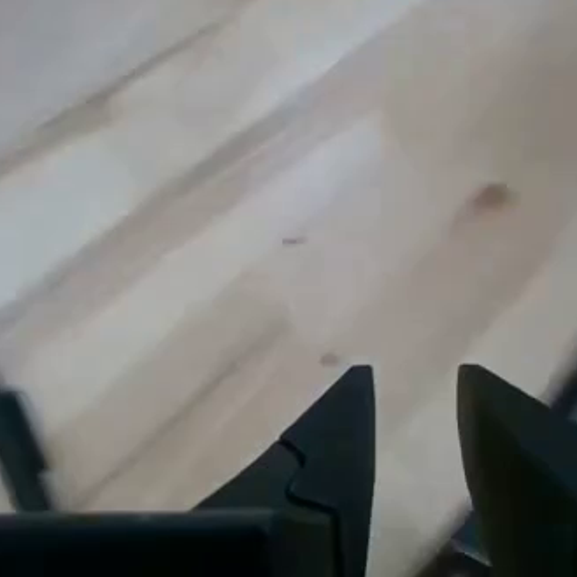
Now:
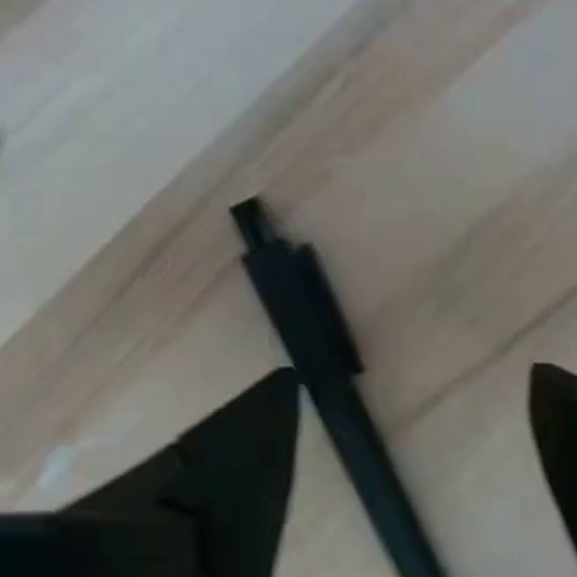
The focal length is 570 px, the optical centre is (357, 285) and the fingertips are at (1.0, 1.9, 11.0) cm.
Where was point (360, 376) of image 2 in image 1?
[45, 475]
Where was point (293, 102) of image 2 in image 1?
[12, 314]
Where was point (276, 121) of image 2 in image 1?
[6, 322]
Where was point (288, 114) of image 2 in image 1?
[13, 319]
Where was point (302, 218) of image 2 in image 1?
[13, 377]
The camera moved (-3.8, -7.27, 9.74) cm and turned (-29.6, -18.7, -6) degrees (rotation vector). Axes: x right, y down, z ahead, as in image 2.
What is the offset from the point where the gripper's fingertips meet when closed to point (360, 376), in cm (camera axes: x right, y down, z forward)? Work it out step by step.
Same point in image 1: (45, 475)
Lens distortion: small
With the camera's turn undone = (45, 475) rotated by (29.6, 18.7, 6) degrees = (262, 146)
Parallax in y = 146 − 376 = -230 px
Pixels from centre = 146 − 285 = -139 px
Depth = (focal length × move down − pixels from centre × move ahead) ÷ parallax = (570 × (-7.27) − (-139) × 9.74) ÷ (-230) = (-4143.9 − (-1353.86)) ÷ (-230) = -2790.04 ÷ (-230) = 12.1 cm
Right of the camera = (x − centre x) × depth ÷ focal length = (360 − 357) × 12.1 ÷ 570 = 0.1 cm
Down from the camera = (y − centre y) × depth ÷ focal length = (376 − 285) × 12.1 ÷ 570 = 1.9 cm
Offset = (right, down, depth) − fingertips = (0.1, 1.9, 12.1) − (1.0, 1.9, 11.0) = (-0.9, 0.0, 1.1) cm
Between the fingers? maybe
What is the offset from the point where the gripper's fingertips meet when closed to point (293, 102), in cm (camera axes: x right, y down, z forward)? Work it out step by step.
Same point in image 1: (12, 314)
Lens distortion: small
With the camera's turn undone = (12, 314) rotated by (29.6, 18.7, 6) degrees = (222, -14)
Parallax in y = -14 − 102 = -116 px
Pixels from centre = -14 − 285 = -299 px
Depth = (focal length × move down − pixels from centre × move ahead) ÷ parallax = (570 × (-7.27) − (-299) × 9.74) ÷ (-116) = (-4143.9 − (-2912.26)) ÷ (-116) = -1231.64 ÷ (-116) = 10.6 cm
Right of the camera = (x − centre x) × depth ÷ focal length = (293 − 357) × 10.6 ÷ 570 = -1.2 cm
Down from the camera = (y − centre y) × depth ÷ focal length = (102 − 285) × 10.6 ÷ 570 = -3.4 cm
Offset = (right, down, depth) − fingertips = (-1.2, -3.4, 10.6) − (1.0, 1.9, 11.0) = (-2.2, -5.3, -0.4) cm
Between the fingers? no
